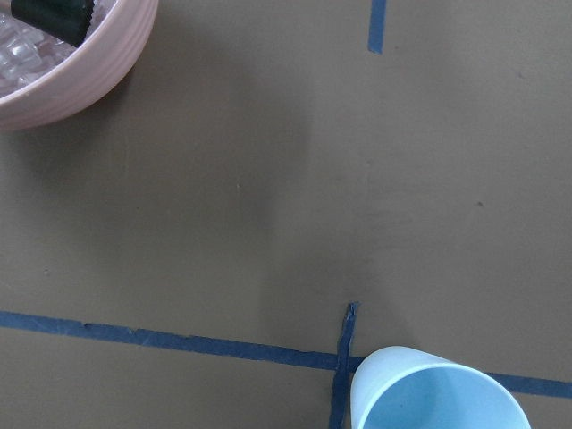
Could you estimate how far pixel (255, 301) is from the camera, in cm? 26.1
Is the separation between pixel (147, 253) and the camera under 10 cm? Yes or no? no
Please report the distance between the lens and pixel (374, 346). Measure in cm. 25.7
